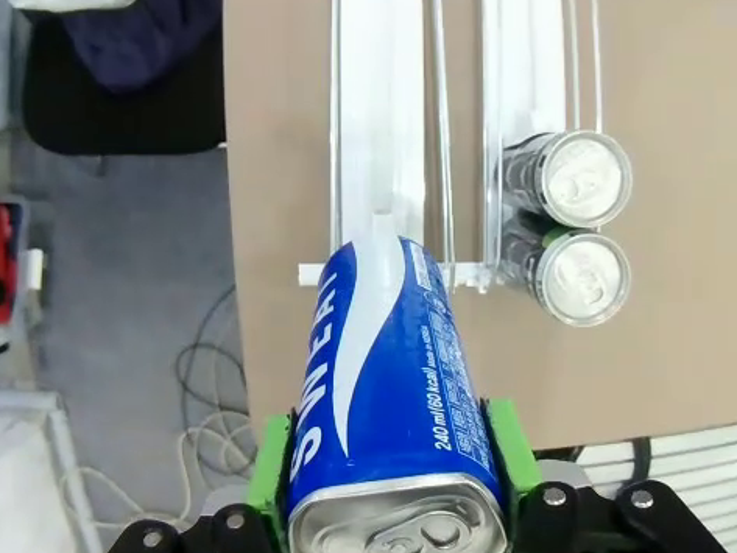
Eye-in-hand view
Along the camera's viewing axis, the surface at (310, 496) is 10.9 centimetres out.
Weighing the white dispenser at (379, 81) against the blue can at (391, 377) for camera distance, the nearer is the blue can.
As far as I can tell, the surface at (465, 461) is 11.1 centimetres from the camera.
The Euclidean distance from the surface at (95, 500) to the blue can at (391, 377) measures 177.2 centimetres.
Checking the surface at (476, 522) against the surface at (483, 377), the one with less depth is the surface at (476, 522).
Straight-line distance, the white dispenser at (379, 81) to the surface at (476, 522): 37.8 centimetres.
